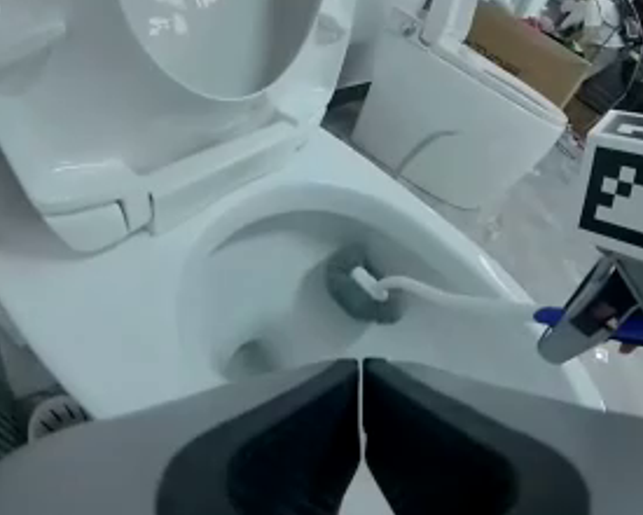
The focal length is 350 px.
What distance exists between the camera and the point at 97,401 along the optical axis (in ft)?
0.60

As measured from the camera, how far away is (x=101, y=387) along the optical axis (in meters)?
0.19

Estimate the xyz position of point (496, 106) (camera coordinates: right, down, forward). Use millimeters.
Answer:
(526, -441, 909)

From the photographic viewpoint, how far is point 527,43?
121.7 cm

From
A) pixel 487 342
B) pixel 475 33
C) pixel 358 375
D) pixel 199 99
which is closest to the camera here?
pixel 358 375

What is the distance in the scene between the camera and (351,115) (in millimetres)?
1369

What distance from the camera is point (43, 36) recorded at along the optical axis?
12.8 centimetres

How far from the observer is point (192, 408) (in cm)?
8.4

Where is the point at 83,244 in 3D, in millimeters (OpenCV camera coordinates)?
(-156, -4, 213)

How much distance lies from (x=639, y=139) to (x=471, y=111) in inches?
37.14

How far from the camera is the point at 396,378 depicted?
98 mm

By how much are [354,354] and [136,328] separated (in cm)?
30.5

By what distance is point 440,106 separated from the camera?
1.00m

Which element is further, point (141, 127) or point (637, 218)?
point (141, 127)

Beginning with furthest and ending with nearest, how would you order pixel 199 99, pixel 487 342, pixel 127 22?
pixel 487 342
pixel 199 99
pixel 127 22

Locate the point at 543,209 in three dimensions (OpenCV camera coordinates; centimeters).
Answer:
(107.6, -20.3, 150.9)

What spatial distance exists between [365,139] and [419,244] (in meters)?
0.93

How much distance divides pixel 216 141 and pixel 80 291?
159 millimetres

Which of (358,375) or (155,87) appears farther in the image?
(155,87)

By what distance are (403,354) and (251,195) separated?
0.27m

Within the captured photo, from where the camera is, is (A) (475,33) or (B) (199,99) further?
(A) (475,33)

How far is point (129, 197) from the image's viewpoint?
222 mm

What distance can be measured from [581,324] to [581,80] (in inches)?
62.10
